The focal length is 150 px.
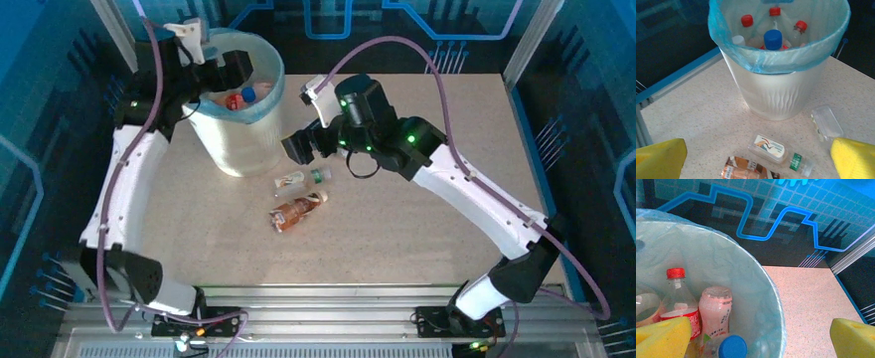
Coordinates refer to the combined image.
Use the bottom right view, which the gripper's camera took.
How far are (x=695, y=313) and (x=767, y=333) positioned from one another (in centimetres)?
14.3

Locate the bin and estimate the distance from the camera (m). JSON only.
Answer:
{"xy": [766, 293], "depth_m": 0.237}

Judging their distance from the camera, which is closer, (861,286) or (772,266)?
(772,266)

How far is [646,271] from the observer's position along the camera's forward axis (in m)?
0.27

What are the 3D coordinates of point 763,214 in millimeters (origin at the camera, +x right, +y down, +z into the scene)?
(24, -166, 470)

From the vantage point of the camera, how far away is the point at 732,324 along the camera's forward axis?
0.30 meters

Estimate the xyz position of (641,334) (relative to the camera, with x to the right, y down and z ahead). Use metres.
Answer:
(-0.053, 0.030, 0.070)

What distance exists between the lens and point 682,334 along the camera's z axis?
85mm

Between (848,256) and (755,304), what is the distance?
0.77 m

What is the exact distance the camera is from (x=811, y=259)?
0.76m

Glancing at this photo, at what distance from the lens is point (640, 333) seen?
0.07 m

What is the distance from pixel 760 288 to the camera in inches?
9.70

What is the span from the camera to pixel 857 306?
802mm

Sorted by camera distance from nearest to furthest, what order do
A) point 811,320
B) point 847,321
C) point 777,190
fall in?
point 847,321 < point 777,190 < point 811,320

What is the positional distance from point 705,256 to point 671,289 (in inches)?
3.38

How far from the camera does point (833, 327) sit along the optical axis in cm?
8.9

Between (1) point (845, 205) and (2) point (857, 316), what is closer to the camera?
(1) point (845, 205)

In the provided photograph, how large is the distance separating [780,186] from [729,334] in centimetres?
39.0
